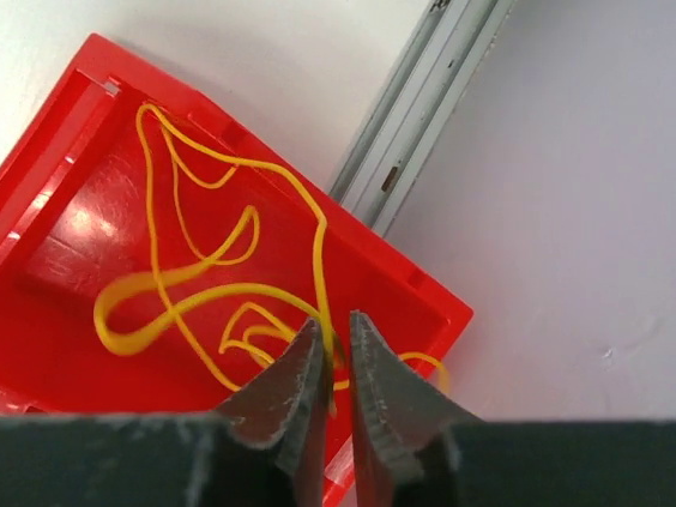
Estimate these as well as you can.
**At what distance from the camera does the point at x=462, y=151 appear?**
27.8 centimeters.

**Okay, how far behind the point at x=119, y=396 does the point at x=568, y=44 sit?**
3.4 centimeters.

**nearer the camera? the point at x=257, y=163 or the point at x=122, y=354**
The point at x=257, y=163.

**Distance, the point at x=257, y=163 to the point at x=568, y=44?**
17.2 centimeters.

